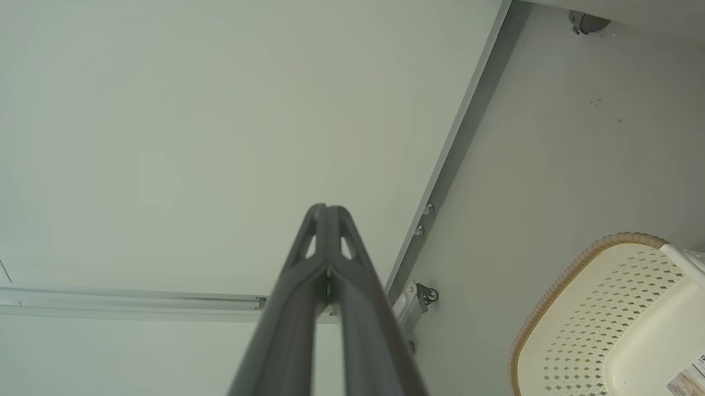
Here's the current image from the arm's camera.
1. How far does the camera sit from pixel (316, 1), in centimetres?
62.7 cm
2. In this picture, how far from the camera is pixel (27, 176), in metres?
0.723 m
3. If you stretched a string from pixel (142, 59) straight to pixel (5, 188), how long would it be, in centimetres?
51.5 cm
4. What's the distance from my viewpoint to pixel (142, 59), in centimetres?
62.8 cm
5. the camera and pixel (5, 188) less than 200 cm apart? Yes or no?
Yes
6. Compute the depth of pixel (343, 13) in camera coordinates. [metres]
0.648 m
